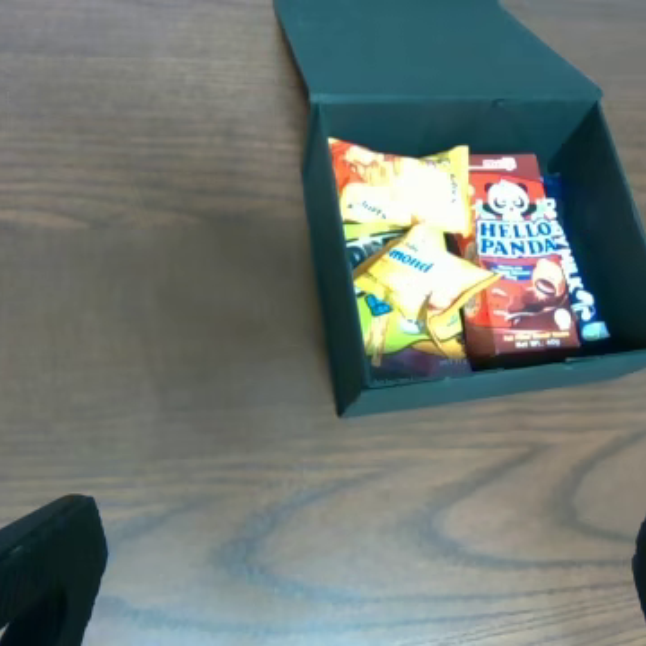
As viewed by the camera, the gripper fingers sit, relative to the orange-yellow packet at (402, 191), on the left.
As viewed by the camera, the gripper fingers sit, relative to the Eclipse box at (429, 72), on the left.
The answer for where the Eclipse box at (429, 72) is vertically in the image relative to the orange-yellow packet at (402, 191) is up.
